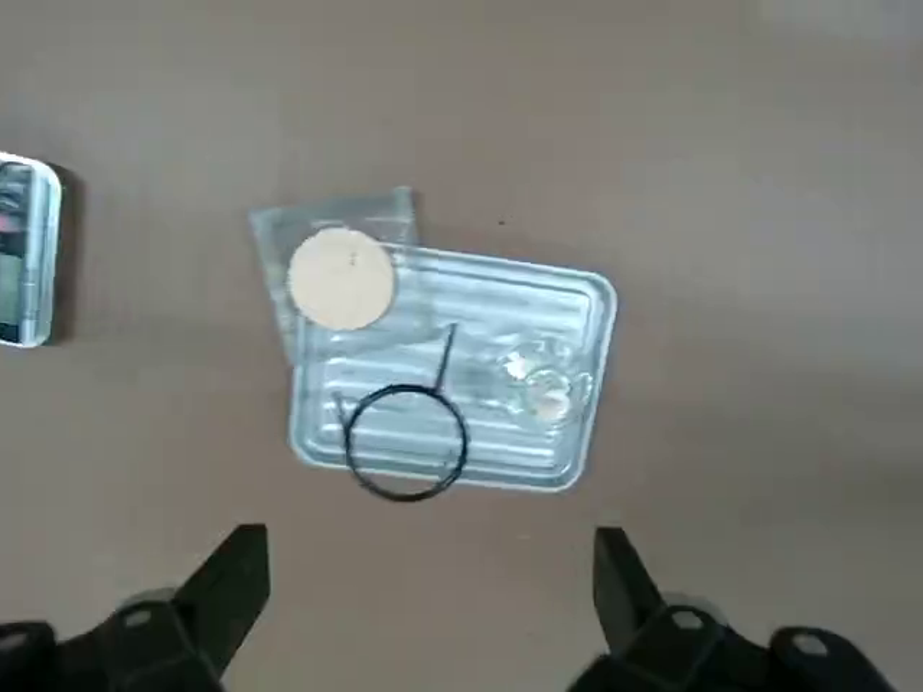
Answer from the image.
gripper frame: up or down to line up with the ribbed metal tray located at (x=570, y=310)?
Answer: up
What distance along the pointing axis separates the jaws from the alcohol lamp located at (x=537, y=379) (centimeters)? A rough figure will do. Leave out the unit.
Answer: 34
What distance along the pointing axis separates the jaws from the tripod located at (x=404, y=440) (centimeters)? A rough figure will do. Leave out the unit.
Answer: 33
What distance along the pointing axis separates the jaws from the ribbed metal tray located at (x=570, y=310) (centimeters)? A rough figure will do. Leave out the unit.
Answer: 33
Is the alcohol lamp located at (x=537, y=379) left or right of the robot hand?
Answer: right
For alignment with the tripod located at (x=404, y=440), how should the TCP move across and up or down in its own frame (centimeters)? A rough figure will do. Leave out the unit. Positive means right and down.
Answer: (-5, 7)
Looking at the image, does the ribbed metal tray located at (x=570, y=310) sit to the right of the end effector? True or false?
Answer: True.
